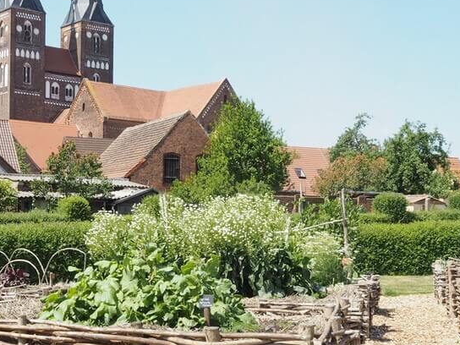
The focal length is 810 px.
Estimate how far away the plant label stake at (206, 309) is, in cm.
594.5
